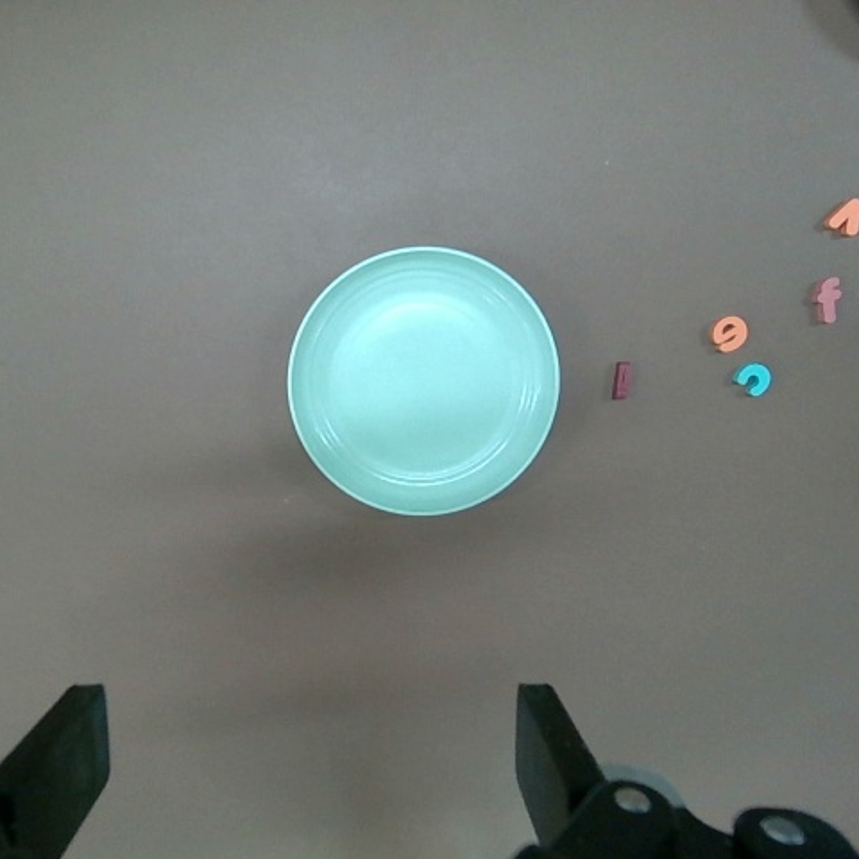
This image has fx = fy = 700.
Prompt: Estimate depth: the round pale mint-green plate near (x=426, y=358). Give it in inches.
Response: 21 inches from the camera.

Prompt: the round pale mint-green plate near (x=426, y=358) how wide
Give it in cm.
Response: 20 centimetres

